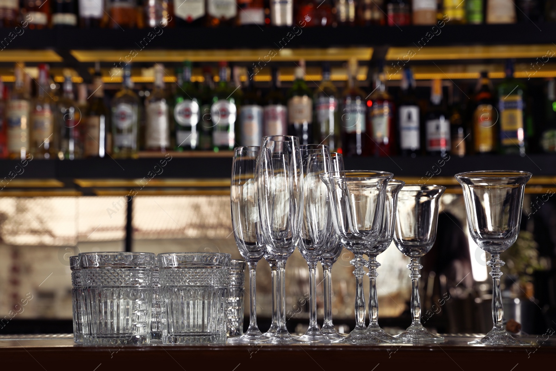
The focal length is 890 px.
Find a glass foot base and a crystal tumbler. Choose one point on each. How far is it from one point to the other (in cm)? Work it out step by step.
Glass foot base: pixel (498, 340), depth ≈ 95.5 cm
Crystal tumbler: pixel (117, 297), depth ≈ 95.3 cm
Difference across the image ≈ 41.0 cm
Depth difference = 95.5 − 95.3 = 0.2 cm
Total distance = √(difference across the image² + depth difference²) = √(41.0² + 0.2²) = 41.0 cm
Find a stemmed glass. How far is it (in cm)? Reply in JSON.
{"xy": [280, 212], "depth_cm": 96.8}
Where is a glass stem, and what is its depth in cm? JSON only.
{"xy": [496, 292], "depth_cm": 96.4}
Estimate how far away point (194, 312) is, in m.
0.948
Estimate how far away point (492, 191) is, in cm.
97.9
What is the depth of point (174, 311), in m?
0.948
